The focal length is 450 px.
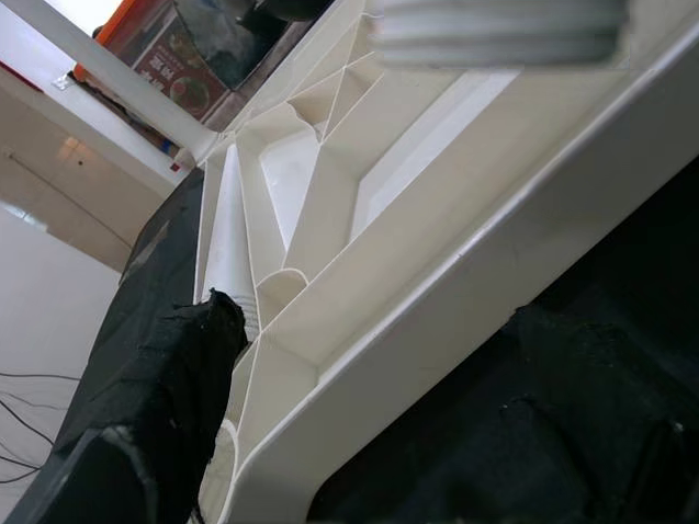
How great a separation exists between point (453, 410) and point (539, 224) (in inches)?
2.57

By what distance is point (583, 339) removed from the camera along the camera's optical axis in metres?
0.078

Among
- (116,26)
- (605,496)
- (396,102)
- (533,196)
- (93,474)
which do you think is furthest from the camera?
(116,26)

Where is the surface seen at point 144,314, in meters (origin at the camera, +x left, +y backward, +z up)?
(0.211, -0.459, -0.054)

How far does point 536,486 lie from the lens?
0.377 feet

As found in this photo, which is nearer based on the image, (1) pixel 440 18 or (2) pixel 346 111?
(1) pixel 440 18

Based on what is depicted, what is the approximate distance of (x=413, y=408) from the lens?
0.157 meters

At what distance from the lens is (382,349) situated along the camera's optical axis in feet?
0.446

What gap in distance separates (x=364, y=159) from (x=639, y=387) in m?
0.221

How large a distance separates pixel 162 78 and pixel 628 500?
1.145 meters

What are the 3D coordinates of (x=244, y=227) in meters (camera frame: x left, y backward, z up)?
(0.071, -0.300, 0.023)

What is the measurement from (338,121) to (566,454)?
24.6cm

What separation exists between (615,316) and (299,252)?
0.446 ft

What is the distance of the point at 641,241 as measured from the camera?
131 mm

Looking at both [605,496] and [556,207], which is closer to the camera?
[605,496]

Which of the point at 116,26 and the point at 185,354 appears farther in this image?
the point at 116,26

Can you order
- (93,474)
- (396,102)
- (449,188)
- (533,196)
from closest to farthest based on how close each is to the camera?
(93,474) < (533,196) < (449,188) < (396,102)

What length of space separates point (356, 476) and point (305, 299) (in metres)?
0.067

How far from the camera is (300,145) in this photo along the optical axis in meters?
0.372

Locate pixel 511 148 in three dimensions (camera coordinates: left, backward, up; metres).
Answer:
(-0.059, -0.160, 0.041)

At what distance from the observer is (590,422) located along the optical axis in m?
0.078

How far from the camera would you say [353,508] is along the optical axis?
150 mm

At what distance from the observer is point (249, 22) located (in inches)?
38.20
